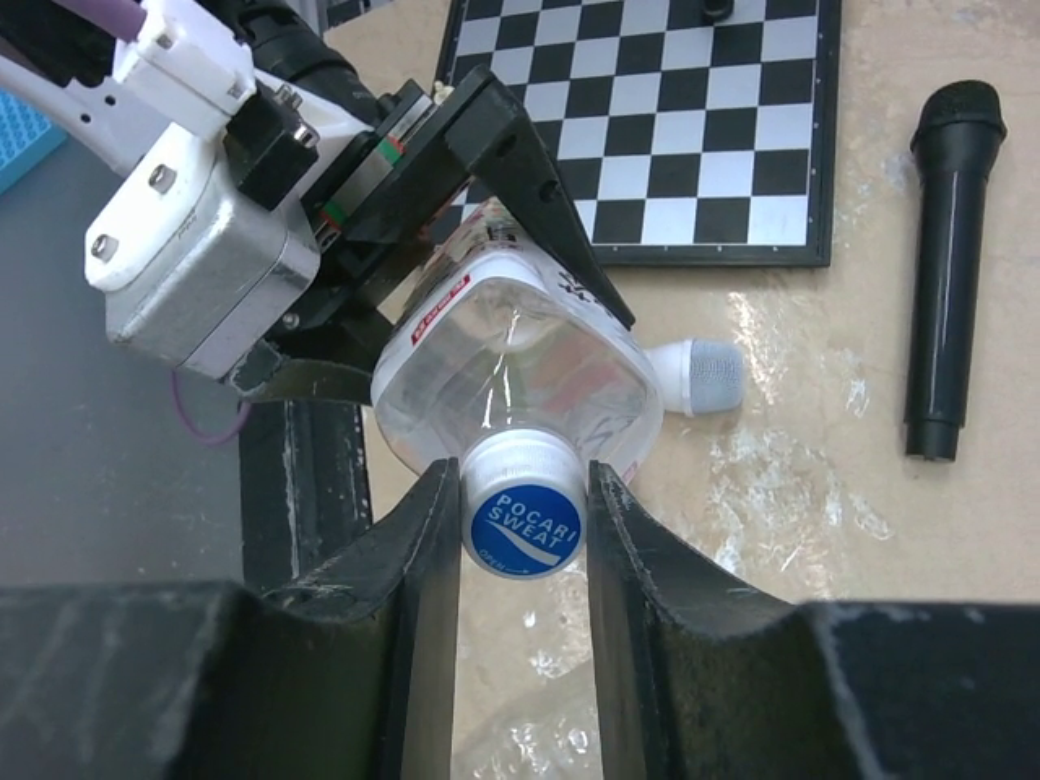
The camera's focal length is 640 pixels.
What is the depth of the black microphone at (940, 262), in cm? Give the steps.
True size: about 22.9 cm
Opposite edges: (913, 455), (966, 80)
Size in the image = sqrt((966 - 913)^2 + (455 - 80)^2) = 379 px
Depth = focal length * true size / size in the image = 640 * 22.9 / 379 = 38.7 cm
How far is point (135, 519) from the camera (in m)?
0.532
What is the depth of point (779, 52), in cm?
44.8
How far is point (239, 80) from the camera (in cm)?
11.3
